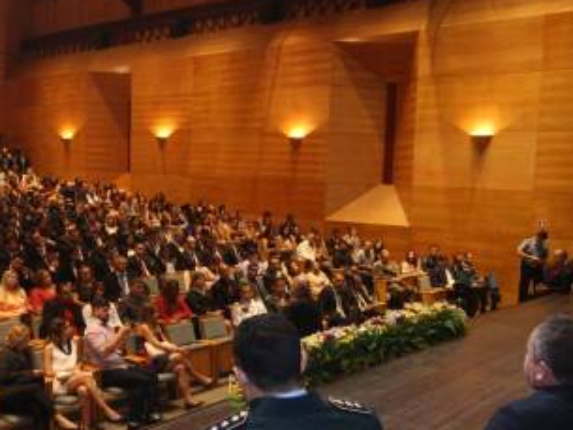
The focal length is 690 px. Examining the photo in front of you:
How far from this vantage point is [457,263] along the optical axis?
10976 mm

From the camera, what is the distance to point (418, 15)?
13.6 metres

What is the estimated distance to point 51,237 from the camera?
9.96 metres

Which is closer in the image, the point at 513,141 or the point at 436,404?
the point at 436,404

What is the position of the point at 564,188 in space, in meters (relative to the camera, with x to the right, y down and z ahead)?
(4.60, -0.39, 11.71)

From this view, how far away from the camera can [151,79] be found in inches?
706

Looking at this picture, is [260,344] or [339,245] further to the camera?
[339,245]

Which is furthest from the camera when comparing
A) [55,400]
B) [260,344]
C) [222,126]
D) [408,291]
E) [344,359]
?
[222,126]

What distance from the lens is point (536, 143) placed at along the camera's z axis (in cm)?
1210

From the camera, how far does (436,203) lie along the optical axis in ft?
43.5

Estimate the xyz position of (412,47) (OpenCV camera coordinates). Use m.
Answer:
(2.52, -3.34, 14.38)

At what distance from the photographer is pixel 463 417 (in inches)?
182

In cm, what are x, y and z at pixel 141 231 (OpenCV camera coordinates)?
(-240, 31, 1124)

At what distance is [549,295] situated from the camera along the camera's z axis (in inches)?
400

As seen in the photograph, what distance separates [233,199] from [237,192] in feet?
0.68

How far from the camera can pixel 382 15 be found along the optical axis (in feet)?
46.4

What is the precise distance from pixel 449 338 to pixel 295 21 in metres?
10.1

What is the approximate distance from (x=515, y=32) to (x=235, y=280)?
7.56m

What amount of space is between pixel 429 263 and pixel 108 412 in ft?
22.4

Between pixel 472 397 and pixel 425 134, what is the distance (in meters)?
8.91

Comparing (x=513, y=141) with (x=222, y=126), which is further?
(x=222, y=126)

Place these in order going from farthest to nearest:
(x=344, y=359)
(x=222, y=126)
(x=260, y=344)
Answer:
1. (x=222, y=126)
2. (x=344, y=359)
3. (x=260, y=344)

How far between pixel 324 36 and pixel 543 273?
6.94 meters
